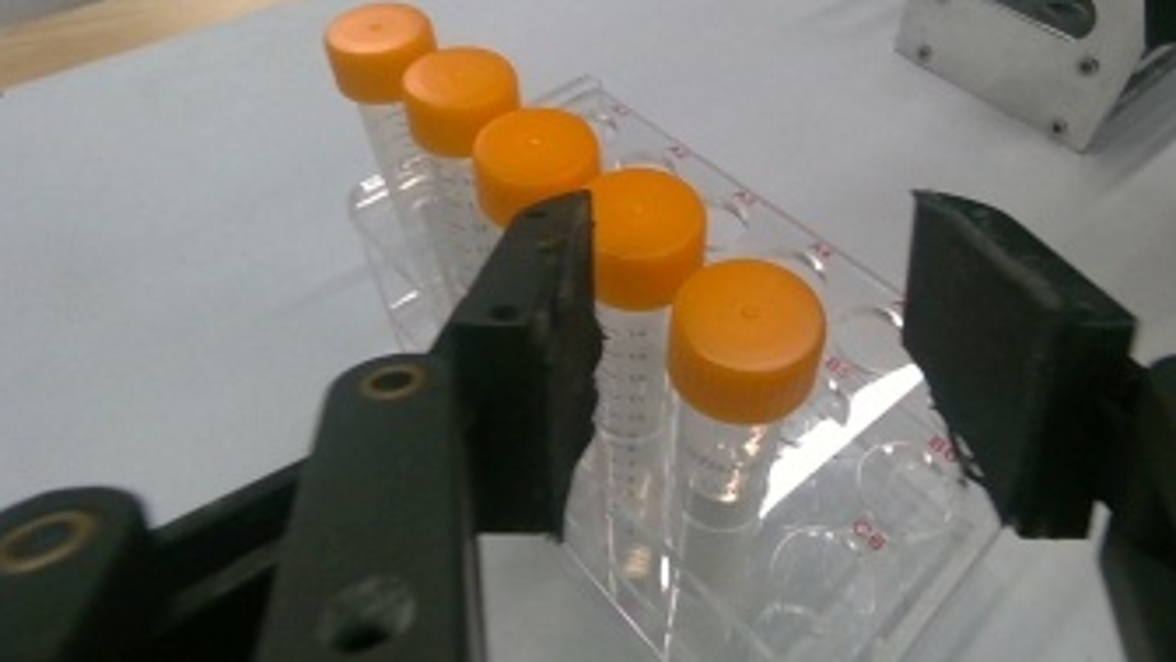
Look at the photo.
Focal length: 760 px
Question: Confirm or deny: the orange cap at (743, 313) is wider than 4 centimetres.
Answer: no

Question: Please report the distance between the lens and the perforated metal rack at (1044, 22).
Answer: about 30.6 centimetres

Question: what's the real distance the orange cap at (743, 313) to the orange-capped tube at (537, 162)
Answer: about 4.3 centimetres

